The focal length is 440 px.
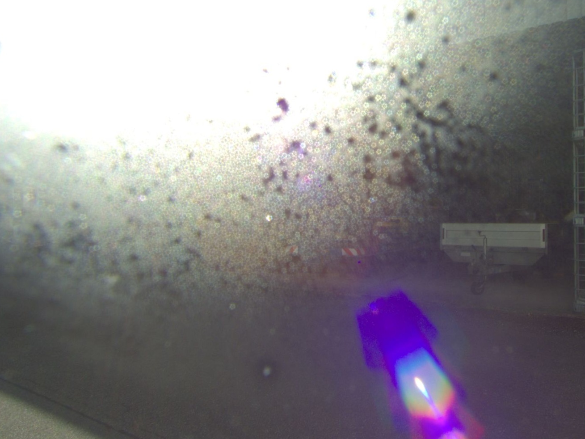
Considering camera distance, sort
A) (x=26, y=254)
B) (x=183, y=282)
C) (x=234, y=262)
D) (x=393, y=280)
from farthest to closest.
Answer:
1. (x=26, y=254)
2. (x=234, y=262)
3. (x=183, y=282)
4. (x=393, y=280)

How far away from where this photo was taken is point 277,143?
69.5 ft

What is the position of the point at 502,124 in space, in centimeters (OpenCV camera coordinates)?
(783, -340, 1561)

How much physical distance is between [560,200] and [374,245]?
12.9 m

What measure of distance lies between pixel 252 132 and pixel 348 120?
4862 mm

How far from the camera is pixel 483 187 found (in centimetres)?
1977

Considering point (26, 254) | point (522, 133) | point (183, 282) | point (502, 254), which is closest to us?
point (502, 254)

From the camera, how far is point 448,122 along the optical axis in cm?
1609

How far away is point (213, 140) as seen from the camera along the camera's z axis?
70.4ft

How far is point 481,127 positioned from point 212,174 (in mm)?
14653

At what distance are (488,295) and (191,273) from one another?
6478mm

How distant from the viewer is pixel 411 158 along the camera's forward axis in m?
21.9

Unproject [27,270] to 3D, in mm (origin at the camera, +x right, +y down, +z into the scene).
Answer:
(-6914, 1292, 12264)

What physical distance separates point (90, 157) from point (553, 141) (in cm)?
2542

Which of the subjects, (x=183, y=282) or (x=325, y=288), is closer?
(x=325, y=288)

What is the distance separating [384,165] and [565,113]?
9.79m

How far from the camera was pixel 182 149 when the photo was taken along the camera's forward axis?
23.4 meters

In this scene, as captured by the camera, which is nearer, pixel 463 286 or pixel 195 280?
pixel 463 286

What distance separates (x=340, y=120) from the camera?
16.8 metres

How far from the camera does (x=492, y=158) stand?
19.5 meters

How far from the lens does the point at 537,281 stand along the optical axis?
27.4ft

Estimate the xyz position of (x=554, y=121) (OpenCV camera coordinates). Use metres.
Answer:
(9.45, -3.39, 14.96)

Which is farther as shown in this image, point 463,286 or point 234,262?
point 234,262
